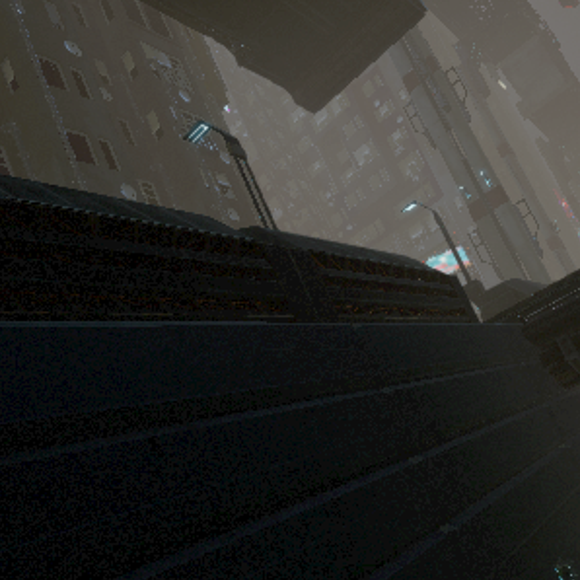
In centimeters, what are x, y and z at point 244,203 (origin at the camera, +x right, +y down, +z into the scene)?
(-181, -350, 2764)

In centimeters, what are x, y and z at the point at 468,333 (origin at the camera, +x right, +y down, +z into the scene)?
(319, 81, 1080)

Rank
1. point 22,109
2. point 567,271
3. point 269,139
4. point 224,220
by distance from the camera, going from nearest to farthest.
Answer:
point 22,109, point 224,220, point 567,271, point 269,139

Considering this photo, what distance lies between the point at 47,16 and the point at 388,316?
20292 millimetres

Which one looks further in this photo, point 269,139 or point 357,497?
point 269,139

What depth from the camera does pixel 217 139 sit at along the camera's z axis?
28.8 m

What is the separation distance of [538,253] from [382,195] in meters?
27.6

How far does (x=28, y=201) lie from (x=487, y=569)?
21.2ft

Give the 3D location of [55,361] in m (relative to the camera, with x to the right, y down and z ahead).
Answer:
(-1.62, 0.53, 4.50)

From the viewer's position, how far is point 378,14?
25054 millimetres

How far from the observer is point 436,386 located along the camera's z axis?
345 inches

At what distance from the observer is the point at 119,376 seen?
481 cm

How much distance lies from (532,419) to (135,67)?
76.5 feet

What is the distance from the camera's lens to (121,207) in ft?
23.6

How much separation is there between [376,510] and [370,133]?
57.7 m

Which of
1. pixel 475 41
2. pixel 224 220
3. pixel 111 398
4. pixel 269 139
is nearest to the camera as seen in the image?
pixel 111 398

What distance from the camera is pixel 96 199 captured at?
7.09m

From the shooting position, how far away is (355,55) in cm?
2608

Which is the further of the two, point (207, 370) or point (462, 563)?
point (462, 563)

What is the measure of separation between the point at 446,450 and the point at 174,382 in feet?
14.3

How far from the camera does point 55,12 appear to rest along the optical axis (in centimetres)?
2522

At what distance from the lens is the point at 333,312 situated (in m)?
8.61

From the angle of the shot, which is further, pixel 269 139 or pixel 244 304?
pixel 269 139
